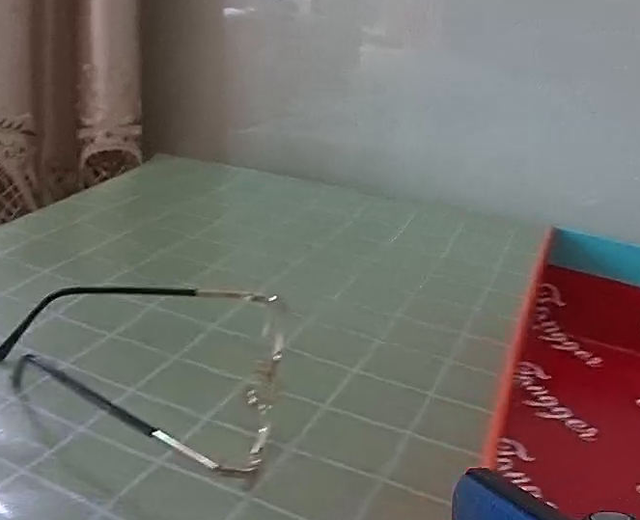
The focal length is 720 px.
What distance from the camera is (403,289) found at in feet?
1.374

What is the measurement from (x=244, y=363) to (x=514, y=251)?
25.2 cm

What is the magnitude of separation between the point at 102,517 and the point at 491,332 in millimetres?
233

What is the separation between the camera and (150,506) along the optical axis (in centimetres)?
23.1

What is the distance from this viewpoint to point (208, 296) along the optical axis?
38.6 centimetres

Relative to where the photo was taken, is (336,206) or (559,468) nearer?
(559,468)

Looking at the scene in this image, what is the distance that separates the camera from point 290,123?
2.146 feet

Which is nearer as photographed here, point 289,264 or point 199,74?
point 289,264

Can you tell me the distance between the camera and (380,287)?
1.377ft

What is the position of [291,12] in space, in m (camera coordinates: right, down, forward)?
(-0.022, -0.222, 0.621)

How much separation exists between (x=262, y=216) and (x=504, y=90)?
228 millimetres

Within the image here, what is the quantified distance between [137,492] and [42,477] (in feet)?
0.117

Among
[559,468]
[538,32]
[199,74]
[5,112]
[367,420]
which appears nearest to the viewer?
[559,468]

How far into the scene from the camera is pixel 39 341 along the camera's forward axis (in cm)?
32.2

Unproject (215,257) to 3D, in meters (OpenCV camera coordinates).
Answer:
(-0.064, -0.002, 0.439)

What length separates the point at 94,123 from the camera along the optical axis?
64.2 centimetres

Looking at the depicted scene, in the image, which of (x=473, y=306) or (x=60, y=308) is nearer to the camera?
(x=60, y=308)

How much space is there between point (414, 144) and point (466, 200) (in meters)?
0.065

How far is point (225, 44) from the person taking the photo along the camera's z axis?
0.657 metres

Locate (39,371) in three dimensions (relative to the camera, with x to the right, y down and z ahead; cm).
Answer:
(-12.3, 4.9, 29.8)

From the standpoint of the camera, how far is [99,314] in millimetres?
354

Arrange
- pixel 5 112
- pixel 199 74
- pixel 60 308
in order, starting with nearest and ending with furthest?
pixel 60 308, pixel 5 112, pixel 199 74

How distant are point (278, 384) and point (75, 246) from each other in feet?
0.622
